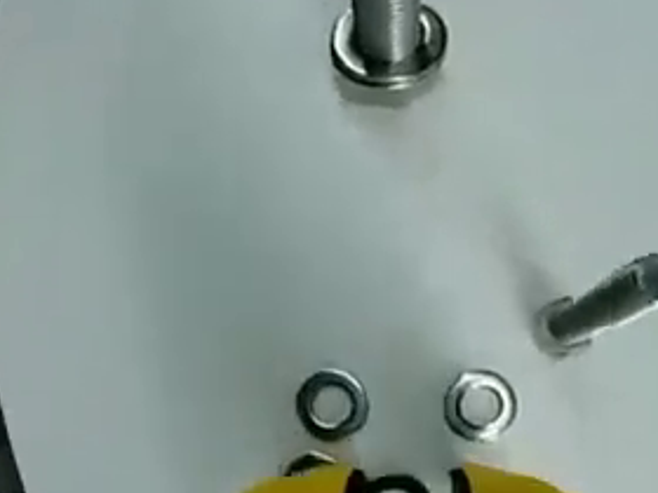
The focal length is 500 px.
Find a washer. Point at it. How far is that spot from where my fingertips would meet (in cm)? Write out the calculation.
Where the fingertips would meet: pixel (428, 456), depth ≈ 12.8 cm
Washer: pixel (330, 379), depth ≈ 13.3 cm
Forward = object depth - fingertip depth = 13.3 - 12.8 = 0.5 cm
Right of the fingertips ≈ -2.7 cm
Down from the fingertips ≈ -2.1 cm
Straight-line distance = √(forward² + right² + down²) = √(0.5² + (-2.7)² + (-2.1)²) = 3.5 cm
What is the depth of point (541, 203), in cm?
14.7
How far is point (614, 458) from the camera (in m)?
0.124
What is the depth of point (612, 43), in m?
0.166
